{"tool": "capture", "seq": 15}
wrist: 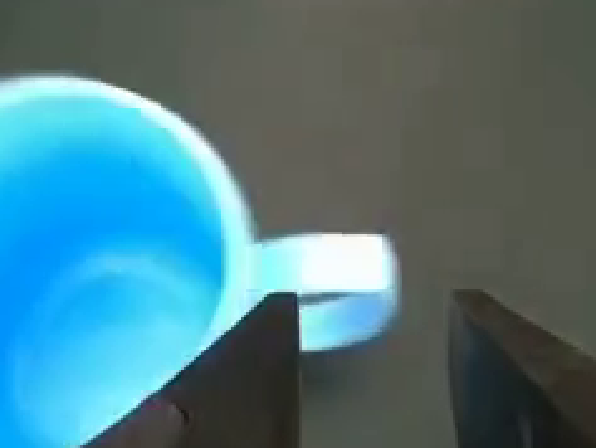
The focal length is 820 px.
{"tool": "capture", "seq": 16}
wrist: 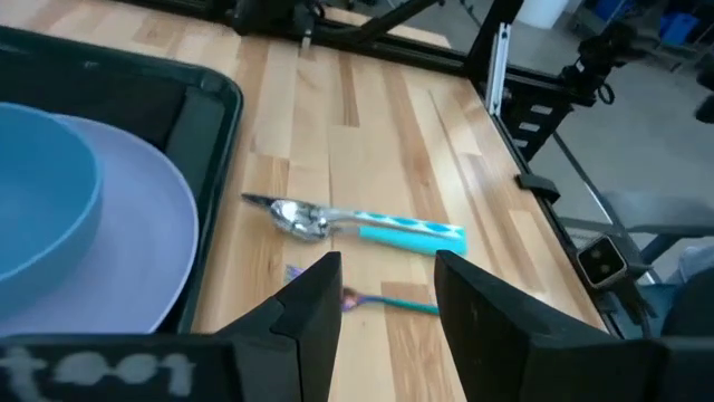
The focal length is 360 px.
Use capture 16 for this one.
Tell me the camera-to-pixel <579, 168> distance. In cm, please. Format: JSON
{"estimate_cm": 234.5}

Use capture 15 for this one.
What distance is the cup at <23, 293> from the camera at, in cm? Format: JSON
{"estimate_cm": 24.0}

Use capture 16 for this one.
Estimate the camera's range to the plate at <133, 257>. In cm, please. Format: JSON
{"estimate_cm": 26.3}

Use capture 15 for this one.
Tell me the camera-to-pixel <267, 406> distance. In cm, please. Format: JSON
{"estimate_cm": 7.6}

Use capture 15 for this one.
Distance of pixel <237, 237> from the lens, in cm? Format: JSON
{"estimate_cm": 17.2}

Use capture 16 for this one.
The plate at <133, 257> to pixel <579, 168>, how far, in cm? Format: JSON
{"estimate_cm": 264.4}

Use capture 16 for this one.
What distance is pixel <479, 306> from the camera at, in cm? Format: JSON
{"estimate_cm": 7.6}

